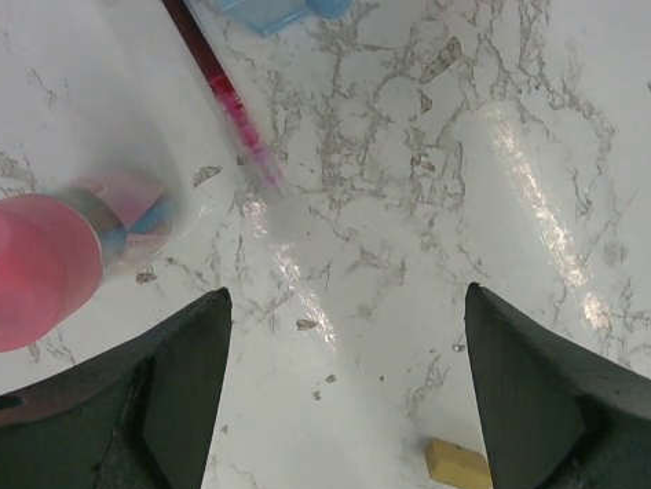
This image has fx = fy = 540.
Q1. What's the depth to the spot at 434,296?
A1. 0.281 m

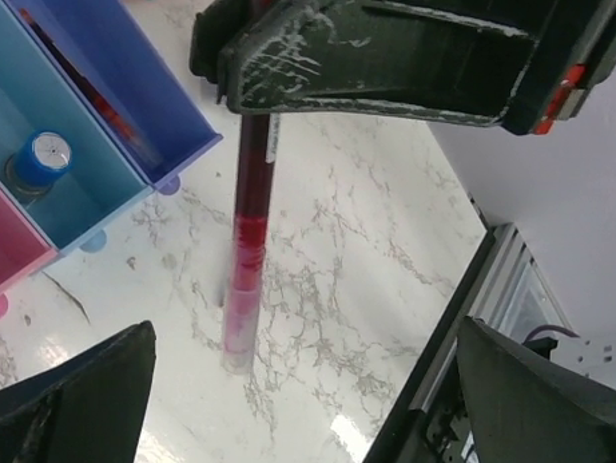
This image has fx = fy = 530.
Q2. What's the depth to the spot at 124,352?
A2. 0.125 m

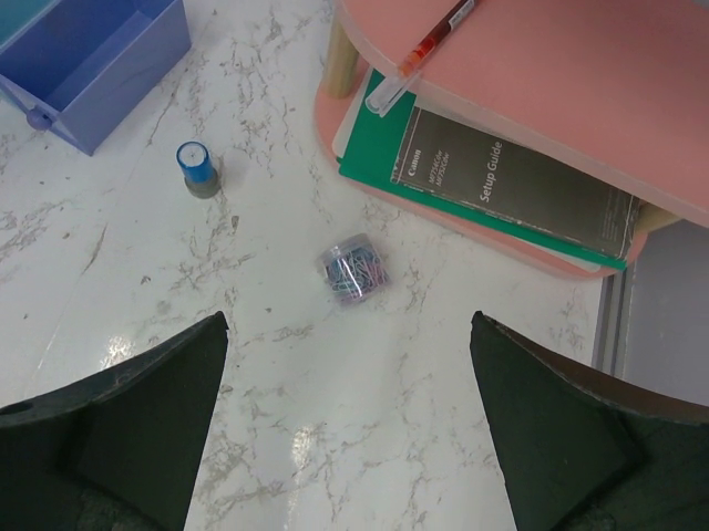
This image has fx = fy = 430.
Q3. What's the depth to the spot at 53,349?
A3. 0.379 m

